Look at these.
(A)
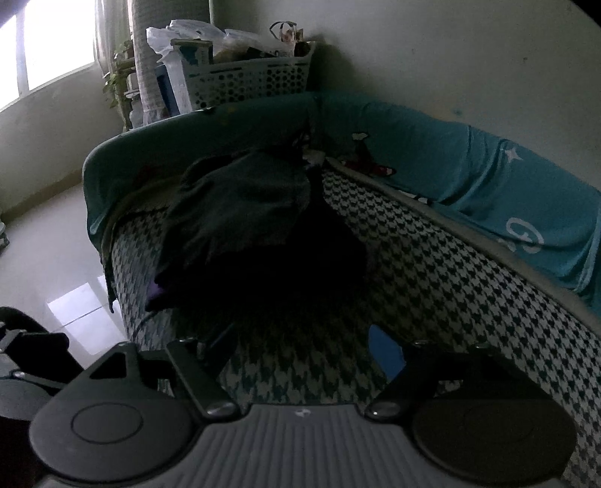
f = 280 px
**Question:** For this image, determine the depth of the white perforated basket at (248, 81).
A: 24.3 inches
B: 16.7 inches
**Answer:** A

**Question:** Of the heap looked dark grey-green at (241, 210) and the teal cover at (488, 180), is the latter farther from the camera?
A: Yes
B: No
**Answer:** A

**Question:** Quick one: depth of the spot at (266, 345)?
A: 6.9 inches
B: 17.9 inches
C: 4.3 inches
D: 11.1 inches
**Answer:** D

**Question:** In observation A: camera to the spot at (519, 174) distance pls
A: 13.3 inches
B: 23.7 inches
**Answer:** A

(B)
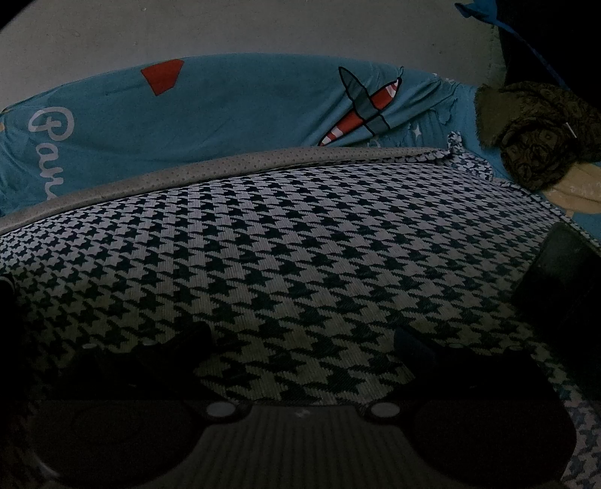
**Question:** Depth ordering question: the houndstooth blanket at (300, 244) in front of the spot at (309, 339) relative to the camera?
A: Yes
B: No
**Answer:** B

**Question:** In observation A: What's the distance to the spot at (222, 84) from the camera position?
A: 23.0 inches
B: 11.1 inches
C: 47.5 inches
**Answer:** A

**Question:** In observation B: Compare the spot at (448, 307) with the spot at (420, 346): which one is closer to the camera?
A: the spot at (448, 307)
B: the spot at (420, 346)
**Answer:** B

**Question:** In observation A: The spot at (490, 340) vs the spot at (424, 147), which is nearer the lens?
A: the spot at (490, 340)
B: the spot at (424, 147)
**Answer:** A

